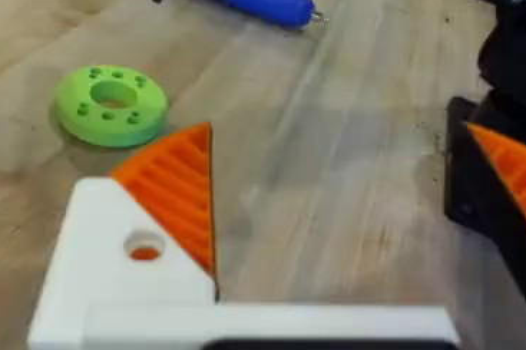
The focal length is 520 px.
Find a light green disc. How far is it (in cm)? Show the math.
Location: (111, 102)
Edge pixels: (54, 100), (165, 112)
Span in pixels = √((165 - 54)² + (112 - 100)²) = 112 px
Real span ≈ 8.7 cm
Depth = focal length × real span / span in pixels = 520 × 8.7 / 112 = 40.4 cm
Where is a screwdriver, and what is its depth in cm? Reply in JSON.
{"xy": [270, 0], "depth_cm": 61.3}
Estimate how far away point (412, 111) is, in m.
0.551
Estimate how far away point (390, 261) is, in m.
0.377
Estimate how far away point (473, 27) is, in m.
0.782
